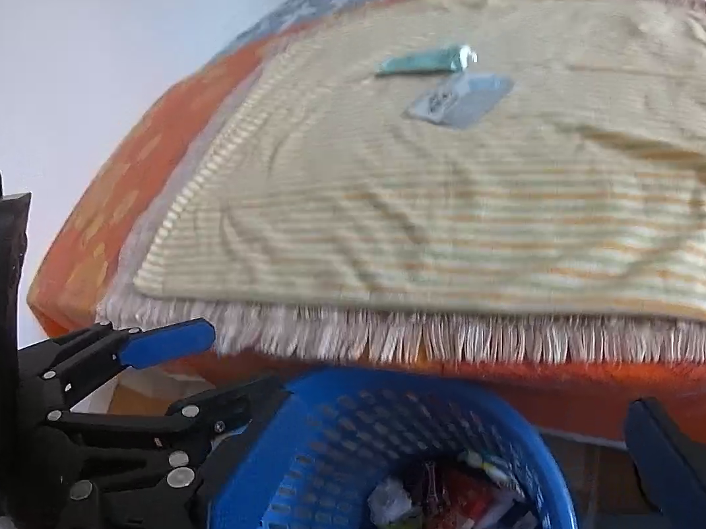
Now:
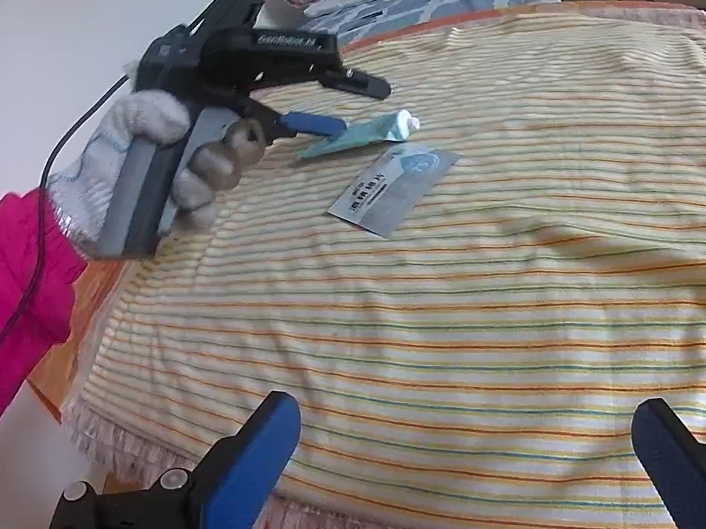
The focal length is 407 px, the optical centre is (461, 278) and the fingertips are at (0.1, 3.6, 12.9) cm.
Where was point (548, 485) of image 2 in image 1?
[612, 278]
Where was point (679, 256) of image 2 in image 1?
[685, 150]
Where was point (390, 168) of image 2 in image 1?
[460, 86]
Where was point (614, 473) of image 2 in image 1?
[657, 270]
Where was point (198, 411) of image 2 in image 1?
[290, 263]
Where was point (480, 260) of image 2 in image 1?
[543, 145]
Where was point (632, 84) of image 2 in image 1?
[646, 45]
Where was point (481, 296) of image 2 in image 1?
[548, 165]
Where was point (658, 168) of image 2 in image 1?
[667, 102]
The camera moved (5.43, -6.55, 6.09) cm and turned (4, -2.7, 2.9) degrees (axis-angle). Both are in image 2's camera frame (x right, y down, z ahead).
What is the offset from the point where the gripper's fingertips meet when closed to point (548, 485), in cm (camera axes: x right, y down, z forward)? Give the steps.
In image 1: (612, 278)
Lens distortion: too large to triangulate
Estimated depth ≈ 13.2 cm
Right of the camera ≈ 3.2 cm
Down from the camera ≈ 7.5 cm
From the fingertips = (right, down, depth) − fingertips = (3.2, 7.5, 13.2) − (0.1, 3.6, 12.9) = (3.1, 3.9, 0.3) cm
Between the fingers? no
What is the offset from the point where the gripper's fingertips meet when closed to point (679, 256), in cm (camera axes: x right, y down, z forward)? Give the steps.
In image 1: (685, 150)
Lens distortion: too large to triangulate
Estimated depth ≈ 16.3 cm
Right of the camera ≈ 9.7 cm
Down from the camera ≈ -1.0 cm
From the fingertips = (right, down, depth) − fingertips = (9.7, -1.0, 16.3) − (0.1, 3.6, 12.9) = (9.6, -4.6, 3.4) cm
Between the fingers? no
